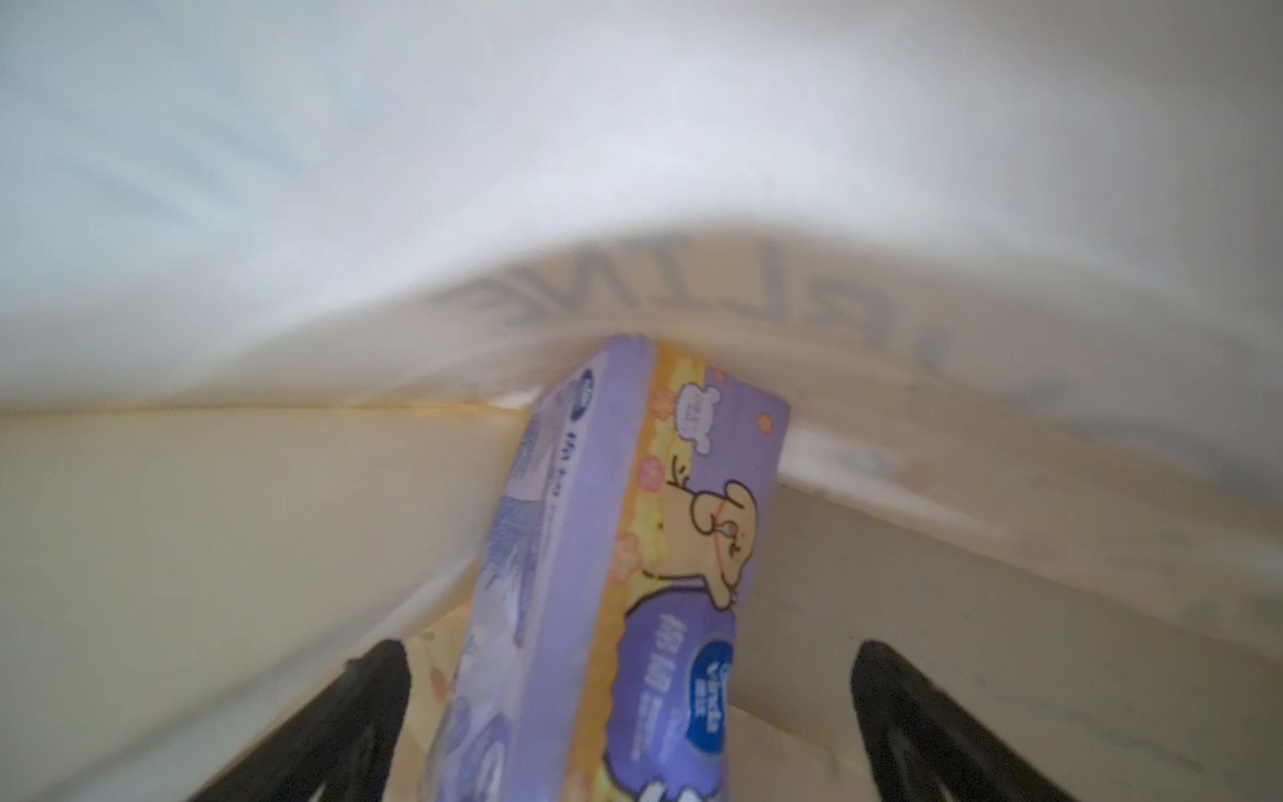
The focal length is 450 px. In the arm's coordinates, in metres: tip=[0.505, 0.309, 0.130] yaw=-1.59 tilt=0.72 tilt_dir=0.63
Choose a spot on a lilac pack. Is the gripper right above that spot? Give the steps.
Lilac pack: pixel (625, 555)
Going straight down, the gripper lands at: (628, 660)
Offset right in the image ≈ -0.001 m
Offset up in the image ≈ 0.020 m
Image right, in the arm's axes = (cos(yaw), sin(yaw)) = (cos(-1.59), sin(-1.59)) = (-0.019, -1.000)
Image up, in the arm's axes = (-sin(yaw), cos(yaw)) = (1.000, -0.019)
Move = offset right × image right + offset up × image up = -0.001 × (-0.019, -1.000) + 0.020 × (1.000, -0.019) = (0.020, 0.001) m
New position = tip + move = (0.505, 0.309) + (0.020, 0.001) = (0.525, 0.310) m
Distance to move = √(0.020² + 0.001²) = 0.02002 m
Lined up (within 0.02 m)? 0.02002 ≥ 0.02, so no
